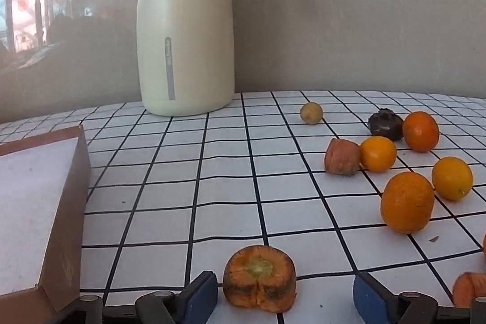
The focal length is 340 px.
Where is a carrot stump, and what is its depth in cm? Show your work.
Position in the image: (260, 279)
Edge pixels: (224, 272), (296, 283)
Apparent span = sqrt((296 - 224)^2 + (283 - 272)^2) = 73 px
Actual span: about 3.5 cm
Distance = focal length * actual span / apparent span = 340 * 3.5 / 73 = 16.3 cm
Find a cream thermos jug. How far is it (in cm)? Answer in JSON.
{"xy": [186, 19], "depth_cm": 35.4}
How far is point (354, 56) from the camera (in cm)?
54.8
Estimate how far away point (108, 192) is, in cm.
25.7
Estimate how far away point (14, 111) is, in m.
0.480
